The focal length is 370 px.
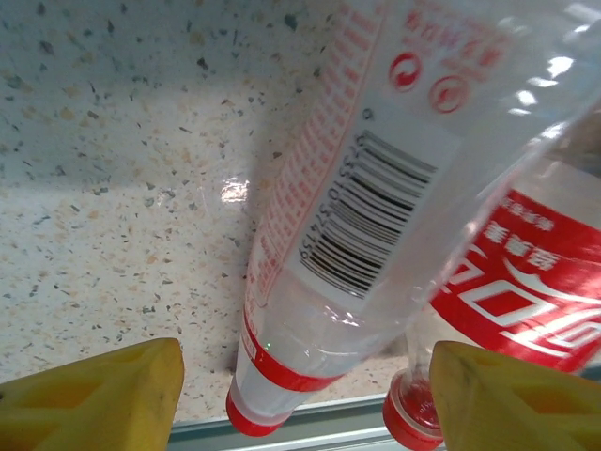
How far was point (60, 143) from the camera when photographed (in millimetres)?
111

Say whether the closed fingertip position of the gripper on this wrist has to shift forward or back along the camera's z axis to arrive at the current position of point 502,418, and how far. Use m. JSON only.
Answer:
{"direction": "back", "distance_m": 0.032}

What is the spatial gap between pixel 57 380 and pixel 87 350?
0.349 ft

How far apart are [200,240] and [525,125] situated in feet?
0.358

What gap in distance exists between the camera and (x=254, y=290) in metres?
0.111

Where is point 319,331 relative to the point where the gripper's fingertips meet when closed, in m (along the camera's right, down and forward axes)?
(0.004, -0.006, 0.005)

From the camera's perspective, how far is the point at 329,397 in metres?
0.205

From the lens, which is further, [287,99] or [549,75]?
[287,99]

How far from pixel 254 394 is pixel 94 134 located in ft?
0.341

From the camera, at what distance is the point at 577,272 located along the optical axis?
8.7 centimetres

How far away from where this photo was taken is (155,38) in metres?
0.100

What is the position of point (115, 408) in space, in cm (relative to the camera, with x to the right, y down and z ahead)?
(-3.2, 3.2, 6.3)

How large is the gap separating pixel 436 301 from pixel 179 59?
0.103m

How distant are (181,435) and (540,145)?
0.750 ft

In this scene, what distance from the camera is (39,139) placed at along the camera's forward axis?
0.110m

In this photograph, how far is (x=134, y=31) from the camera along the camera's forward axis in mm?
98

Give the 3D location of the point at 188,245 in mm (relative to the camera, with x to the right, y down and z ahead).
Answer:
(-42, 8, 138)

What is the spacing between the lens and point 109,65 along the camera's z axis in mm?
102

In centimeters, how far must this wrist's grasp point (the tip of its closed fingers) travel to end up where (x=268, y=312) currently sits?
1.9

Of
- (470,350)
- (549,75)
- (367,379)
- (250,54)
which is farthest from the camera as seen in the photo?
(367,379)

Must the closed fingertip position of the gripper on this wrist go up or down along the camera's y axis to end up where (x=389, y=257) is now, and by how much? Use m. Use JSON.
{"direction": "up", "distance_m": 0.027}

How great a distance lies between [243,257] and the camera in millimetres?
144

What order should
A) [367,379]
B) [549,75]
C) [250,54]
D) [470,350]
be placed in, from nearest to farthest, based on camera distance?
[549,75], [470,350], [250,54], [367,379]

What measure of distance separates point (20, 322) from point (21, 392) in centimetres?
10.6

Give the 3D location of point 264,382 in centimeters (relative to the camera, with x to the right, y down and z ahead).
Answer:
(-1.2, 5.4, 12.5)

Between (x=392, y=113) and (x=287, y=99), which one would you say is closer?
(x=392, y=113)

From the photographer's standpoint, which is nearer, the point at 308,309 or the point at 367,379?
the point at 308,309
